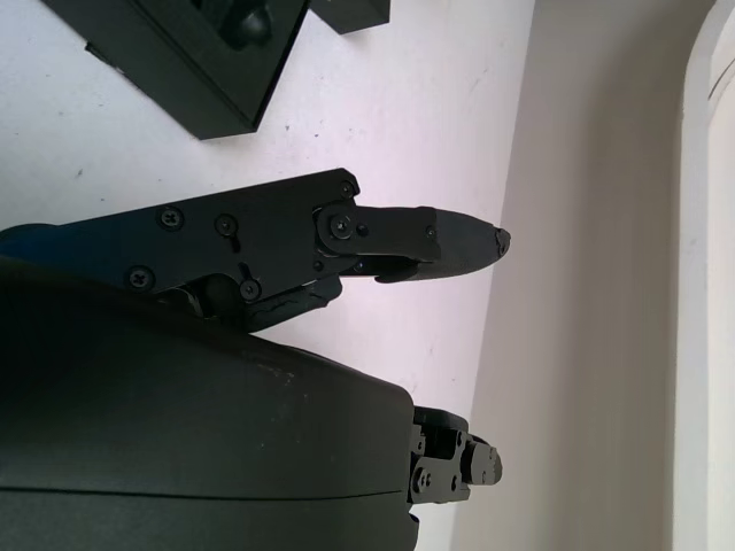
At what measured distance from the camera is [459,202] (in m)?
0.490

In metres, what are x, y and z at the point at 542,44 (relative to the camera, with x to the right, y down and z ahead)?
(0.278, -0.390, 0.751)

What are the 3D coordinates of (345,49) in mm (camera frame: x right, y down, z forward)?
(-21, -151, 300)

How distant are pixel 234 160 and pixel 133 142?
0.175 ft

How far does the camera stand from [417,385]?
422 mm

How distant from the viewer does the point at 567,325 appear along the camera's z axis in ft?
1.974

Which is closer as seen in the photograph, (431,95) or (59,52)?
(59,52)

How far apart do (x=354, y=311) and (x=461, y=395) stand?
0.846 feet

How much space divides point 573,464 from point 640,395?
0.116 m

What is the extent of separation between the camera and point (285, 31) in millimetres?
189

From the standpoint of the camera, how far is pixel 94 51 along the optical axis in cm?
16.4

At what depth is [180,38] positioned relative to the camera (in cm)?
15.0

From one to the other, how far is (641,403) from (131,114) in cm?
58.8

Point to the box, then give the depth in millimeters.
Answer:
(195, 51), 155 millimeters

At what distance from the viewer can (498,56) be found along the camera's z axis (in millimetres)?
574

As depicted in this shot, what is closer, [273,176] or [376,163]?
[273,176]

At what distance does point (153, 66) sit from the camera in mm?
164

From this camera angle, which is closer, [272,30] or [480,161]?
[272,30]
